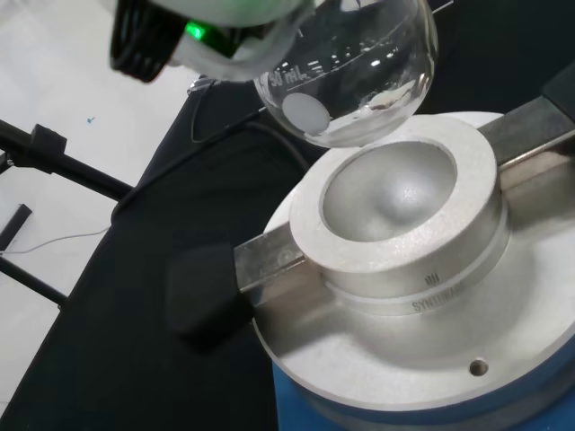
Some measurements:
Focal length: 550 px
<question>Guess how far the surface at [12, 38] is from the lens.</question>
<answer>4222 millimeters</answer>
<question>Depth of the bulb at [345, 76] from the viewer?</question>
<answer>153 millimeters</answer>
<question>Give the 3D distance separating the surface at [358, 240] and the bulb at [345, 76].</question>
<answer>69 millimeters</answer>
